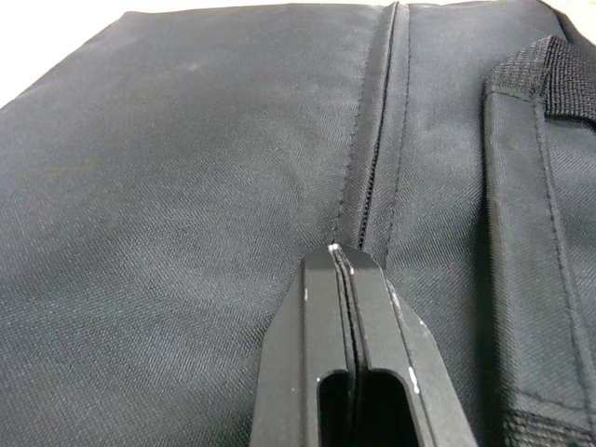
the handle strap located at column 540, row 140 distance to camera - 117 mm
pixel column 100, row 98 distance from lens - 181 mm
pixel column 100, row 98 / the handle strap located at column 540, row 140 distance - 192 mm
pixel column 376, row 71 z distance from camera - 153 mm
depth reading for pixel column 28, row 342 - 92 mm
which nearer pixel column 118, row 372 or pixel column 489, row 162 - Pixel column 118, row 372
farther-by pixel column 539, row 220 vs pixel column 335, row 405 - 36 mm
